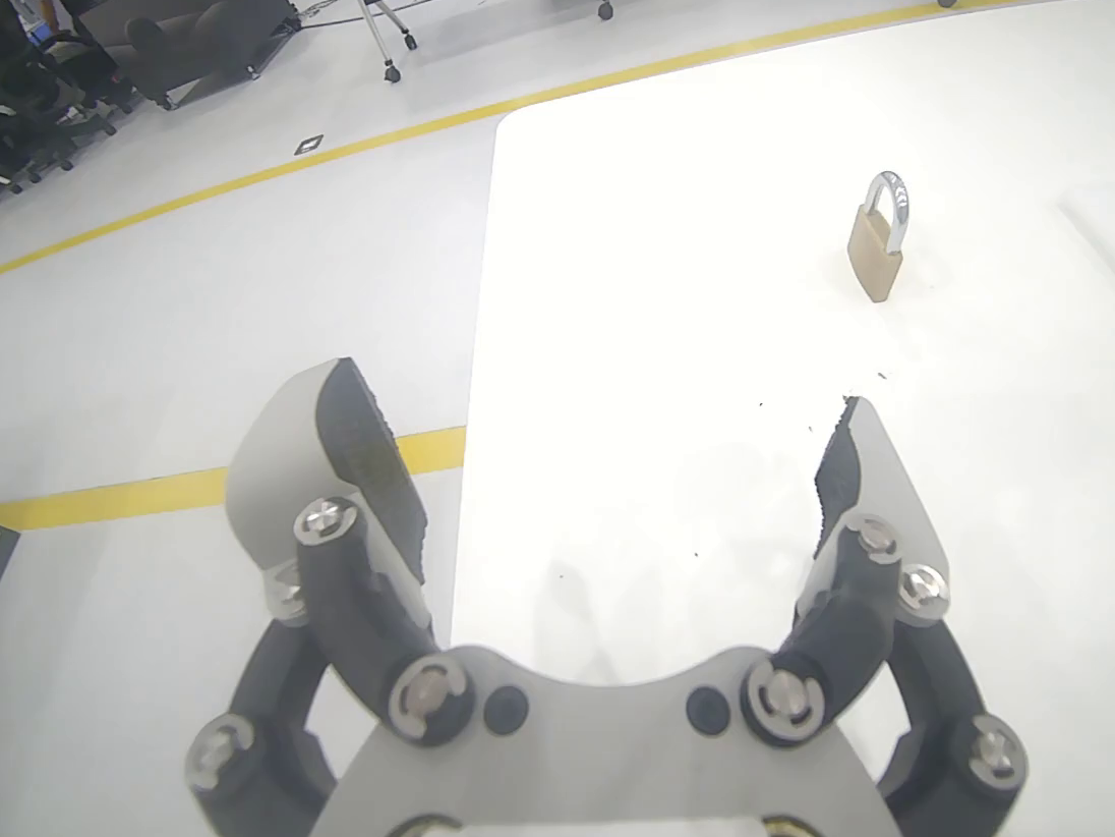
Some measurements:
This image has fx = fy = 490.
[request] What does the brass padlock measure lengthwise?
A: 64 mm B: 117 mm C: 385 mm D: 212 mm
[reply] A: 64 mm
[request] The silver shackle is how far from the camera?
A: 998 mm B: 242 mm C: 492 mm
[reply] B: 242 mm
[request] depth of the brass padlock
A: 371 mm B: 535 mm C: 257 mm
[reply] C: 257 mm
